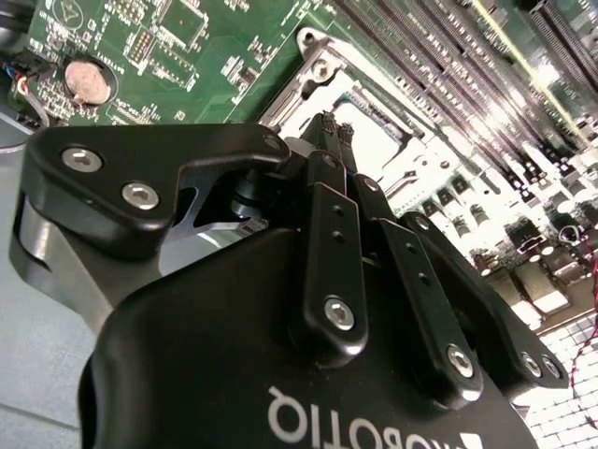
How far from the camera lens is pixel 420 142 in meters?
0.179

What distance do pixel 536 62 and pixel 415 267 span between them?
12.8cm

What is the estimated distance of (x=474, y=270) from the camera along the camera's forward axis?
0.118 metres

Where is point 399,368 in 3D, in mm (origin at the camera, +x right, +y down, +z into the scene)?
(21, 30, 76)

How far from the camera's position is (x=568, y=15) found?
14.9cm

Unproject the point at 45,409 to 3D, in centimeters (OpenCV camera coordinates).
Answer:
(-8.4, 6.2, 12.3)

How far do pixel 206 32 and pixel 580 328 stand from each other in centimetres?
25.0

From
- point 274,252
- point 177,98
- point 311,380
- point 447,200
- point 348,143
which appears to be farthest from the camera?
point 447,200

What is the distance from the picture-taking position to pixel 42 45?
0.537ft

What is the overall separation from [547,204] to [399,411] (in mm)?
189

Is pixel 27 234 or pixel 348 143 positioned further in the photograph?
pixel 348 143

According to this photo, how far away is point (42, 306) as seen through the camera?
14.1 centimetres

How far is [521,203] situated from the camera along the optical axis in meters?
0.205

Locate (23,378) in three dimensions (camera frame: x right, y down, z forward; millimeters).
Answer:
(-93, 53, 124)

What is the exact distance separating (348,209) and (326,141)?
0.048 meters

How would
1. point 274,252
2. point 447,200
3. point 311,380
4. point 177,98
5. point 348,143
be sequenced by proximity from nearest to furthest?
point 311,380 < point 274,252 < point 348,143 < point 177,98 < point 447,200

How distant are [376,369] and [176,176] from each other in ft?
0.197

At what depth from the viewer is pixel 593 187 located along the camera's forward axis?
19.9 centimetres

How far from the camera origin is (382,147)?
0.180m

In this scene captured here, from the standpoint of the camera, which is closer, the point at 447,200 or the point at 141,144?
the point at 141,144

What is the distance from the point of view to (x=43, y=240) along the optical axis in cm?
7.7

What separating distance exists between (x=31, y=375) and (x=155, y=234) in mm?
96

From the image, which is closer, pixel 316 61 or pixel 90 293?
pixel 90 293
